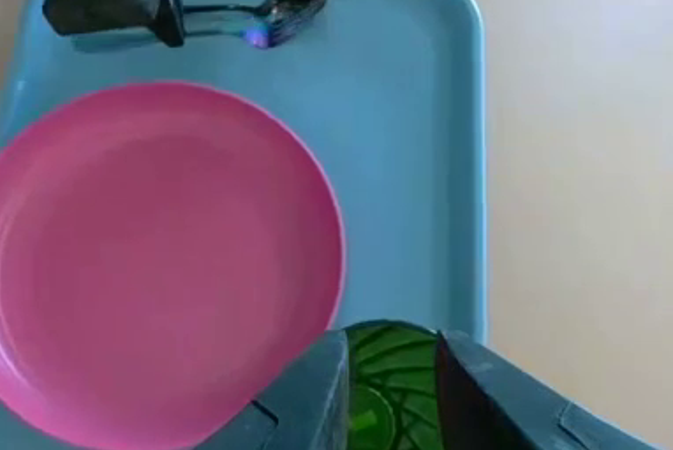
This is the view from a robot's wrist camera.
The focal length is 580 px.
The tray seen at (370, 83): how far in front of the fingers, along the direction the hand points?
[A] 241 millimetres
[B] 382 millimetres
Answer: [B] 382 millimetres
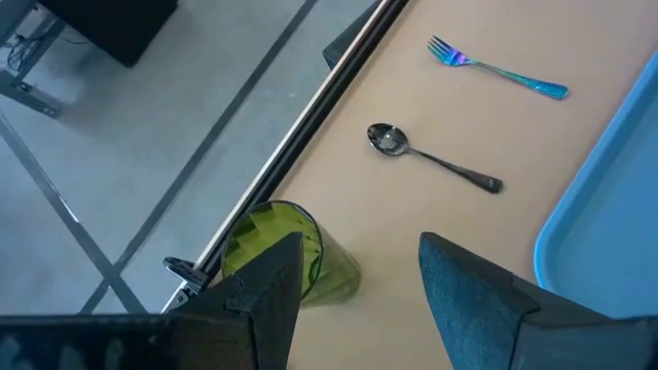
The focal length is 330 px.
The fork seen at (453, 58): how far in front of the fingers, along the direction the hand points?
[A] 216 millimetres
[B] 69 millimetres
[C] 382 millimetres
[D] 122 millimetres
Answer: [C] 382 millimetres
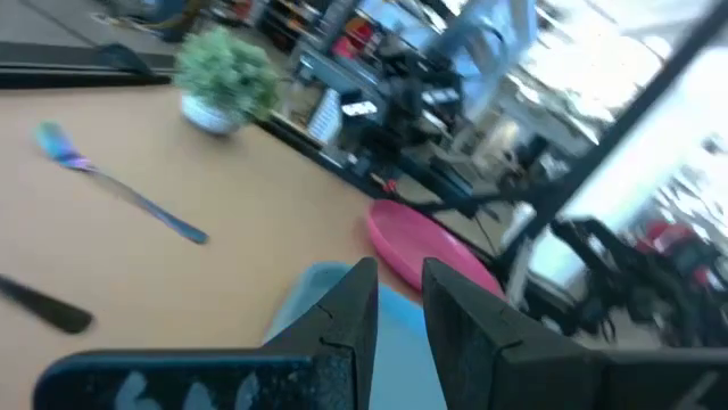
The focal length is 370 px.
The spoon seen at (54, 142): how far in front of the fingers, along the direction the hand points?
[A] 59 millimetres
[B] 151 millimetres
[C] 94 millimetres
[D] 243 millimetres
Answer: [D] 243 millimetres
